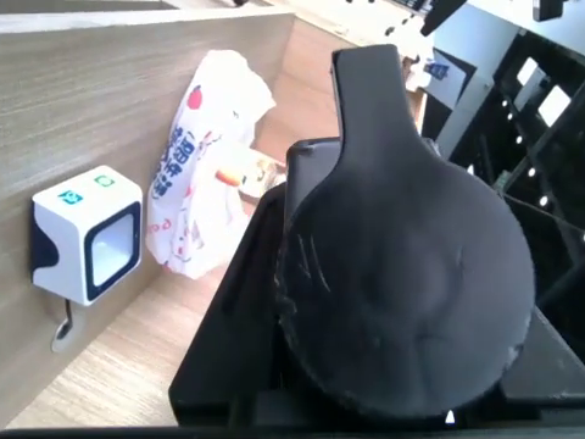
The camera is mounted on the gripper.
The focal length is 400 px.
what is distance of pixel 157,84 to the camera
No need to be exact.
442 millimetres
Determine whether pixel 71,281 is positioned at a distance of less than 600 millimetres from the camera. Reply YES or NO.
YES
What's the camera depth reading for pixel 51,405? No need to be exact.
515 millimetres
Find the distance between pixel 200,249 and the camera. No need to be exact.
595 millimetres
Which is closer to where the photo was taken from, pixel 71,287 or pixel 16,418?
pixel 71,287
